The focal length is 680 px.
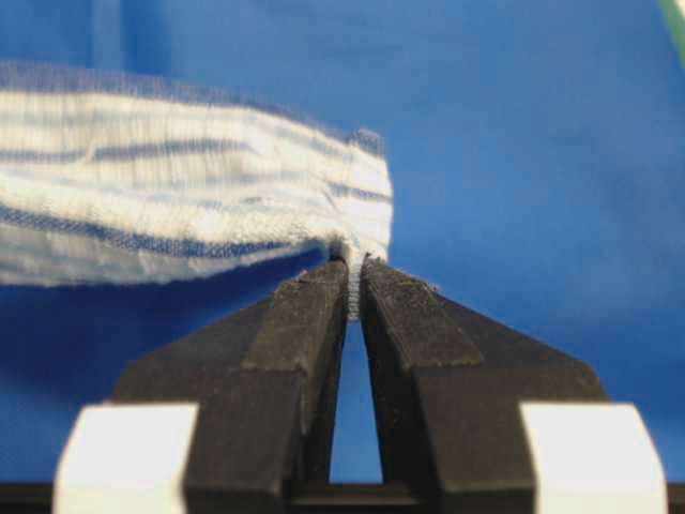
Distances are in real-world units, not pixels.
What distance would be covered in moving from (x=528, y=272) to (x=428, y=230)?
0.042 meters

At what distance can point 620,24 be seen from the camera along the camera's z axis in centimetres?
30.9

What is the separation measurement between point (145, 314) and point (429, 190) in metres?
0.117

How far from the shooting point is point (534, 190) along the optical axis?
27.6 centimetres

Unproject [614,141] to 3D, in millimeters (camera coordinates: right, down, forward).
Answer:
(122, -47, 290)

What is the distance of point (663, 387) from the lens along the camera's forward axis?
260 mm

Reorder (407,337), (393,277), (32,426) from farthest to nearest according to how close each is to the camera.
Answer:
(32,426) → (393,277) → (407,337)

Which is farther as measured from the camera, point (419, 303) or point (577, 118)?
point (577, 118)

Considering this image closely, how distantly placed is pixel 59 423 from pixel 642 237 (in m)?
0.232

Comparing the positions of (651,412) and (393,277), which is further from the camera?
(651,412)

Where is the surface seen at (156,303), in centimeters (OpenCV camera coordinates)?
(-6.0, 1.8, 23.5)

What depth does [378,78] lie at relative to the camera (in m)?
0.278

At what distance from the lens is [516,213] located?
271 mm

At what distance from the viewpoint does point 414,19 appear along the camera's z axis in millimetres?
290

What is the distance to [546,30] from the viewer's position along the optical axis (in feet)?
0.986

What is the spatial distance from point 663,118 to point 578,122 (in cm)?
4.2

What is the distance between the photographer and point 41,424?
21.8cm

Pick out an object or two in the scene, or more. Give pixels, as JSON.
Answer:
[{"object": "cloth", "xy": [192, 220]}]
